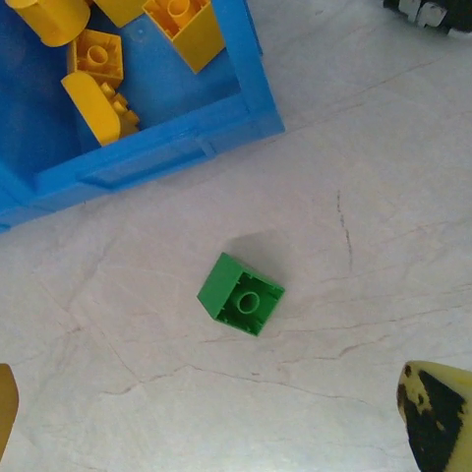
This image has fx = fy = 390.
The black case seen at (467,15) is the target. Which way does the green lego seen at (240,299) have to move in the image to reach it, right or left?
Right

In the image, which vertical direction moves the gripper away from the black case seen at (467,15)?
Down

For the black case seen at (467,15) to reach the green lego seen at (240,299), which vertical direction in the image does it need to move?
Down

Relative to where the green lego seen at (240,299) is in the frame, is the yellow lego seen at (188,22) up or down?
Up

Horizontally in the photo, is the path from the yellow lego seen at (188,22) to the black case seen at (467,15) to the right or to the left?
Right

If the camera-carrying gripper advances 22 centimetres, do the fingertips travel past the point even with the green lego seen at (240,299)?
Yep

